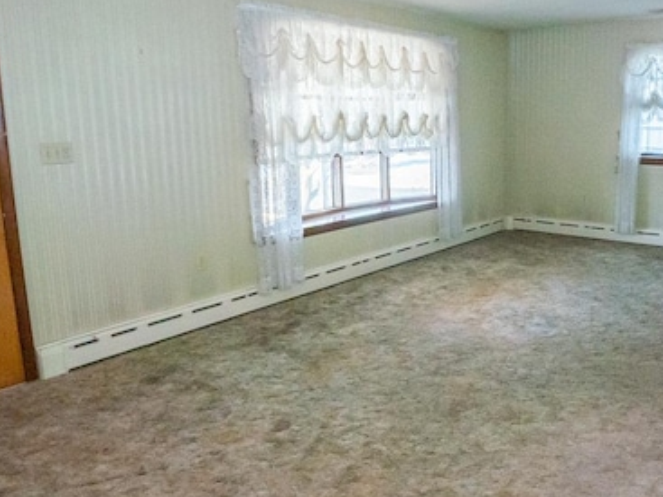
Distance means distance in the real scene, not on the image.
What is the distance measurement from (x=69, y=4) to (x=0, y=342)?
1.75 m

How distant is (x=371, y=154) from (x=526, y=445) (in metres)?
3.15

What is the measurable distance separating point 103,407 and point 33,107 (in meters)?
1.52

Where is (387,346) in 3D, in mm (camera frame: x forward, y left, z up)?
(3560, -342, -569)

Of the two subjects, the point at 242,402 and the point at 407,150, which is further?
the point at 407,150

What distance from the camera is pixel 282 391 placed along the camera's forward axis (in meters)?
3.08

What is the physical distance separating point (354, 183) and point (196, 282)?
5.76 ft

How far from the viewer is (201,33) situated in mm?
3841

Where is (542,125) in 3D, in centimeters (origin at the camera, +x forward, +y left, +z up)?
(628, -232, 135)

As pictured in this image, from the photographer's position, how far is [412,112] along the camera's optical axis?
5.27m

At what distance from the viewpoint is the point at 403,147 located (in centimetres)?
527

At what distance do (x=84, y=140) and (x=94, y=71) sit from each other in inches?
14.8

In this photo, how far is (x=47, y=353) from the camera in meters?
3.44

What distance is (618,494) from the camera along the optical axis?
2045mm

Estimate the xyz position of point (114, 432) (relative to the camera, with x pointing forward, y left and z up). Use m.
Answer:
(2.81, 0.91, -0.78)

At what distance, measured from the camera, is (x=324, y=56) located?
4469mm

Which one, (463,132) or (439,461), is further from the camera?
(463,132)

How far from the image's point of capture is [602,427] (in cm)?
248

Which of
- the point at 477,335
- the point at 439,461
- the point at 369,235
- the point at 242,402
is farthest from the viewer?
the point at 369,235

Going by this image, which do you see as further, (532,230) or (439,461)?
(532,230)

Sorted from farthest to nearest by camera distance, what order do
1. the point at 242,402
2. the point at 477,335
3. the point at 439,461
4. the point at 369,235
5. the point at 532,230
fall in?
the point at 532,230 > the point at 369,235 > the point at 477,335 > the point at 242,402 > the point at 439,461

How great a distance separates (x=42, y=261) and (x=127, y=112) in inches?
36.1

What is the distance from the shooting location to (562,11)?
5030 mm
